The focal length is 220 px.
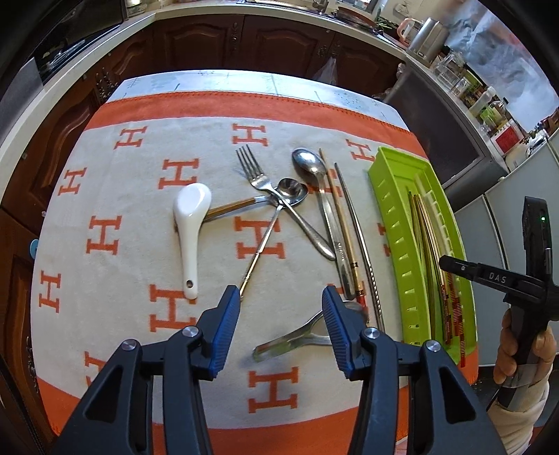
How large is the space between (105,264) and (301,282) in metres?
0.203

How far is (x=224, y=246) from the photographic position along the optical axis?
203mm

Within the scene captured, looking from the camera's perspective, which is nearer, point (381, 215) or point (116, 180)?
point (116, 180)

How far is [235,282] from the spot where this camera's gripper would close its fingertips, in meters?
0.074

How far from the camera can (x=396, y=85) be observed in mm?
713

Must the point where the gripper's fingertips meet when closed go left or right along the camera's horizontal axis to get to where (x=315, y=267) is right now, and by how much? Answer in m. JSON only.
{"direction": "right", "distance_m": 0.038}

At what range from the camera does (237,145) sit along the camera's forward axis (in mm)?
252

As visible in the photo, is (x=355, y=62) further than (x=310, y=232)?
Yes

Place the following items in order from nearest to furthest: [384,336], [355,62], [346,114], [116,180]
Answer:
[384,336] → [116,180] → [346,114] → [355,62]

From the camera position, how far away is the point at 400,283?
222mm

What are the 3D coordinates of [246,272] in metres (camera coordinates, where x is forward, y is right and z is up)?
(0.194, -0.029, -0.031)

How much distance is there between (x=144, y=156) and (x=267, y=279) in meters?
0.213

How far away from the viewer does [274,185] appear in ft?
0.790

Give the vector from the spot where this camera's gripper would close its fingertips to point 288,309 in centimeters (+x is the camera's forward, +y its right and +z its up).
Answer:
(6.3, 1.0, -3.2)

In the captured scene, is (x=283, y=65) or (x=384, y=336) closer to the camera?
(x=384, y=336)

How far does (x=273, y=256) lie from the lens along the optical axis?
0.210 meters

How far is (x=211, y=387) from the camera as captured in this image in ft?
0.496

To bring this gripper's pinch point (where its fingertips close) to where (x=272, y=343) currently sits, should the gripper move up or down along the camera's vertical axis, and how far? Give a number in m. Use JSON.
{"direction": "down", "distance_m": 0.058}

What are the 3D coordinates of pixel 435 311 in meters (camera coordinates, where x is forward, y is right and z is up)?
(0.227, 0.218, -0.102)

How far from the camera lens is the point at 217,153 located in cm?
24.2

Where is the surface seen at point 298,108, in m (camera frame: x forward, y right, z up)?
(0.311, 0.034, 0.215)

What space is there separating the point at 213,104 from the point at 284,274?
27.3 cm

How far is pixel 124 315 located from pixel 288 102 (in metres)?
0.378

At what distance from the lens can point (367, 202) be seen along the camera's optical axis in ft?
0.865

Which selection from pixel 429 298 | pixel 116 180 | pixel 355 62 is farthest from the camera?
pixel 355 62

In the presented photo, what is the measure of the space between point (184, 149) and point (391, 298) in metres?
0.307

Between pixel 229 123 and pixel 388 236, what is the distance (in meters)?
0.262
